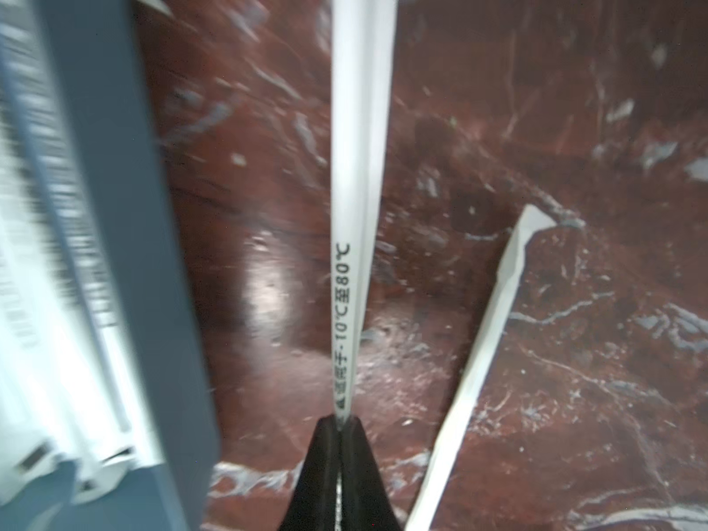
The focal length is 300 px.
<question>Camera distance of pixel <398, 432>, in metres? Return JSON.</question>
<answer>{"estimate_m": 0.129}</answer>
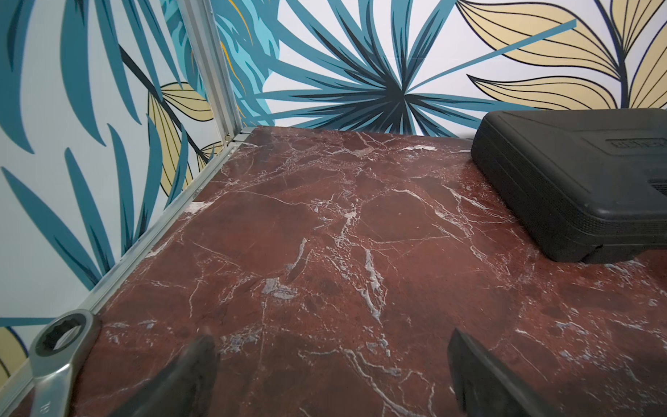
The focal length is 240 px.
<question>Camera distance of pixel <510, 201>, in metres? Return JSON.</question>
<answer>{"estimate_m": 0.272}</answer>
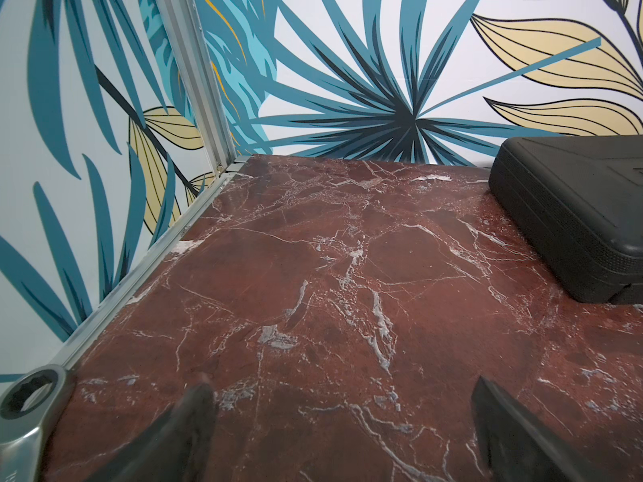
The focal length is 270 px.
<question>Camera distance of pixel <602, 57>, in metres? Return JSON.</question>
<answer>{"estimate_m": 0.301}</answer>
